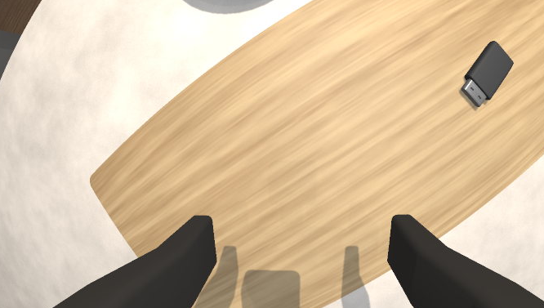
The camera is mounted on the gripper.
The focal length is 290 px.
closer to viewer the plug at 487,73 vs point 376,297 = plug at 487,73
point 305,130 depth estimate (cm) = 20
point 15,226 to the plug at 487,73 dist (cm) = 50
